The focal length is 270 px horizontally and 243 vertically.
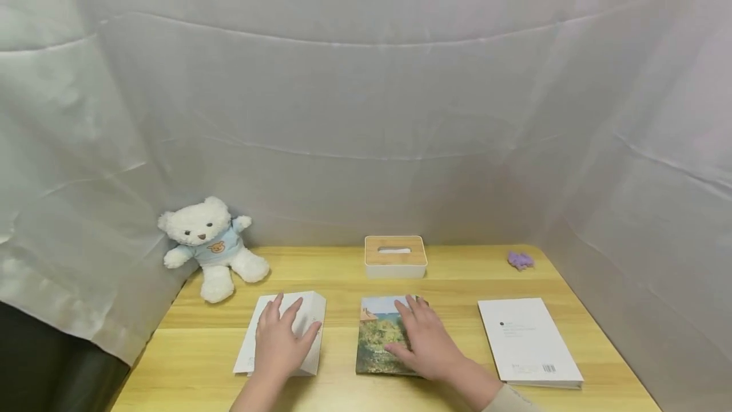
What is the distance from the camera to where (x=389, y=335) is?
594mm

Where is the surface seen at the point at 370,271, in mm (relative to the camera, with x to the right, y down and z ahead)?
(14, 192, 727)

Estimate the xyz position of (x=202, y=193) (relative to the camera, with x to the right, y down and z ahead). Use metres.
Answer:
(-0.398, -0.034, 0.666)

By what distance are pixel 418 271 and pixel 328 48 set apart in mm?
594

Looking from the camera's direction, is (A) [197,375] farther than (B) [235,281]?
No

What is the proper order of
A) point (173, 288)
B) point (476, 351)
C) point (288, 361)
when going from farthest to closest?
point (173, 288) → point (476, 351) → point (288, 361)

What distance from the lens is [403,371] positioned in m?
0.522

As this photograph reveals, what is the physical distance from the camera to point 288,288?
2.357 ft

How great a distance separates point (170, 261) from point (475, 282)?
0.770 metres

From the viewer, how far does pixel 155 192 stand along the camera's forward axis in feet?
1.974

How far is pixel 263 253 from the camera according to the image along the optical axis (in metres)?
0.820

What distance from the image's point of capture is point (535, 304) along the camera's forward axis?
630mm

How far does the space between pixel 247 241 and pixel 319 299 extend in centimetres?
33.3

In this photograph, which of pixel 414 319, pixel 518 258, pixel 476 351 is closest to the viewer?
pixel 414 319

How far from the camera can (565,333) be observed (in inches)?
24.22

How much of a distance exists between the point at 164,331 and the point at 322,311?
0.354 metres

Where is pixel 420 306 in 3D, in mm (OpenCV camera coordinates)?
(115, 231, 569)

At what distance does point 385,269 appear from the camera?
2.396 feet

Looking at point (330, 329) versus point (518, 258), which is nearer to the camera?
point (330, 329)

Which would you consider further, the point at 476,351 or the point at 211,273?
the point at 211,273

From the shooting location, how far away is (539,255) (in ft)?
2.684

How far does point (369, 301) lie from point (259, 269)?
0.994ft

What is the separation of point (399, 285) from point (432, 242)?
0.583ft
